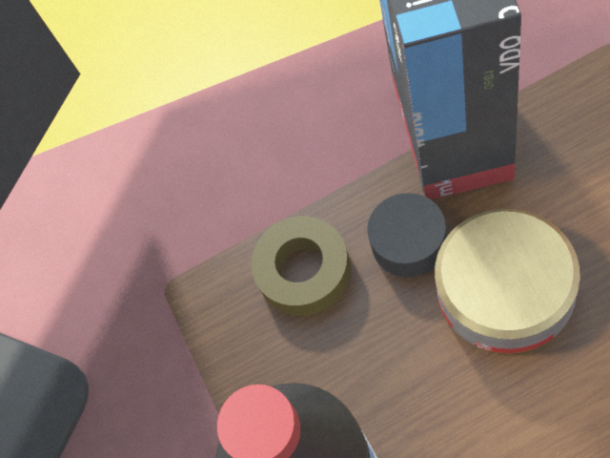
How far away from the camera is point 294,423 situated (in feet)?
1.10

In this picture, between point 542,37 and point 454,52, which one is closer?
point 454,52

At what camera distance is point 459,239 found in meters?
0.54

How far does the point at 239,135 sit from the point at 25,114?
156mm

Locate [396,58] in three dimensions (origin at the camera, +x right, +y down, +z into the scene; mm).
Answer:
(55, -103, 538)

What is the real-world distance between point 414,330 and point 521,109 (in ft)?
0.58

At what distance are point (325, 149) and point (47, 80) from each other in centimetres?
19.5

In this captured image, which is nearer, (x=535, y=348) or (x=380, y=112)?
(x=535, y=348)

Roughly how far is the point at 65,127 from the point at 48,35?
4.071ft

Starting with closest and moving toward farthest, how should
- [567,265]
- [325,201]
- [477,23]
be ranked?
[477,23] < [567,265] < [325,201]

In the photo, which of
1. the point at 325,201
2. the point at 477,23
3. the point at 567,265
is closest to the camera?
the point at 477,23

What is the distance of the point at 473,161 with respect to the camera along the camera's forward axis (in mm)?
562

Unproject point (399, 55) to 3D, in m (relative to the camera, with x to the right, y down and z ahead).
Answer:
(0.053, -0.097, 0.495)

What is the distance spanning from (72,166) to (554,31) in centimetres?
36.8

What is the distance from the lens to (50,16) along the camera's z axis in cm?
190.4

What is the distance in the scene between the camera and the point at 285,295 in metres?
0.57

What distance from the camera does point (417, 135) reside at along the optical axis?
0.52 m

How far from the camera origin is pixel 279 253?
1.923 feet

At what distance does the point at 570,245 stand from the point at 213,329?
23.3 centimetres

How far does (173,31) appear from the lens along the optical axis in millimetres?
1821

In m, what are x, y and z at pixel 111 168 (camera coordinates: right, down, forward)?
(-0.144, -0.045, 0.661)

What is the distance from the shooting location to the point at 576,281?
1.706 ft
